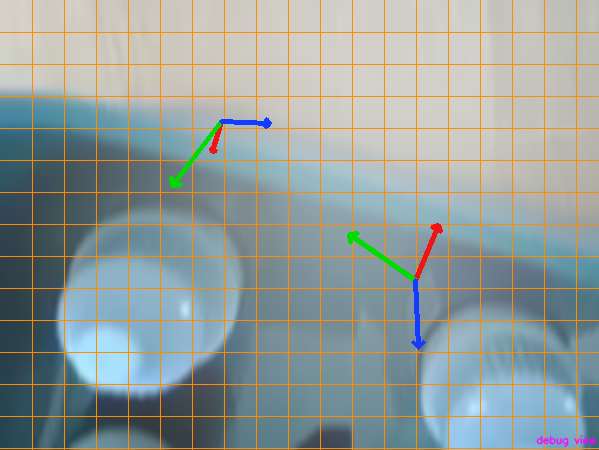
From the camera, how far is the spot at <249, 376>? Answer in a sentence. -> The spot at <249, 376> appears at a camera distance of 136 mm.
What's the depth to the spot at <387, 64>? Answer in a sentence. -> The distance from the camera to the spot at <387, 64> is 126 mm.
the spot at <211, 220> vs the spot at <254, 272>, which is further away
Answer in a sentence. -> Comparing the spot at <211, 220> with the spot at <254, 272>, the object at greater depth is the spot at <254, 272>.
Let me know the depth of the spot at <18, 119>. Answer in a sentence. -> Measured from the camera, the spot at <18, 119> is 69 mm away.
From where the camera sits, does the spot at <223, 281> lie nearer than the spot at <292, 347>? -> Yes.
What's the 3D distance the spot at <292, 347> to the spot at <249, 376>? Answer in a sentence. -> Measured point to point, the spot at <292, 347> and the spot at <249, 376> are 8 mm apart.
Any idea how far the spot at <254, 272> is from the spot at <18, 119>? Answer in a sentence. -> The actual distance between the spot at <254, 272> and the spot at <18, 119> is close to 64 mm.
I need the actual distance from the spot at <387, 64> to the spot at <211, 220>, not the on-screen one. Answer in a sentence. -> The distance from the spot at <387, 64> to the spot at <211, 220> is 39 mm.
